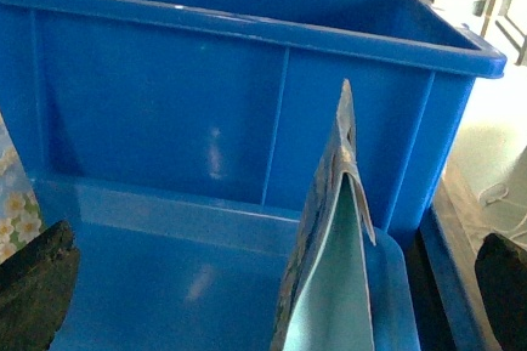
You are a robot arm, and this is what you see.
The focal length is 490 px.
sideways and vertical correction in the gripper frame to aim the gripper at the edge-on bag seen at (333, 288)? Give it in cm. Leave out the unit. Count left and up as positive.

(-3, -9)

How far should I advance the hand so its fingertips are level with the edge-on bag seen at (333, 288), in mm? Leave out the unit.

71

